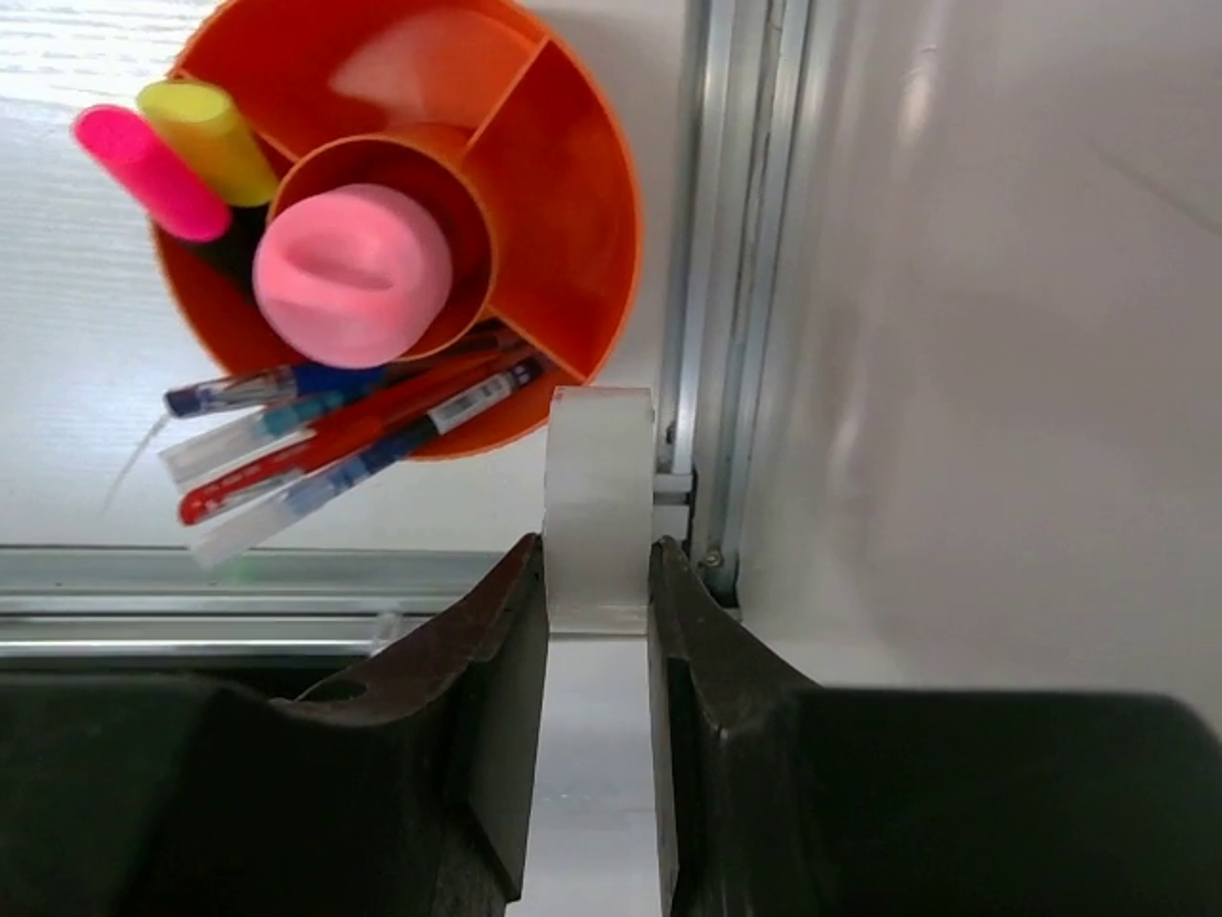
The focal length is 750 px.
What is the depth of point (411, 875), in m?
0.066
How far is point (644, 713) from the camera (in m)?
0.427
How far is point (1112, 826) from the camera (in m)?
0.030
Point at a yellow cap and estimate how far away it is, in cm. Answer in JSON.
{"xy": [197, 119], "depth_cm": 19.7}
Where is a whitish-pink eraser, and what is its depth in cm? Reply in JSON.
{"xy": [354, 266], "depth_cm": 16.9}
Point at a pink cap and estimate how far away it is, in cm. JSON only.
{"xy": [111, 132], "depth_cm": 18.7}
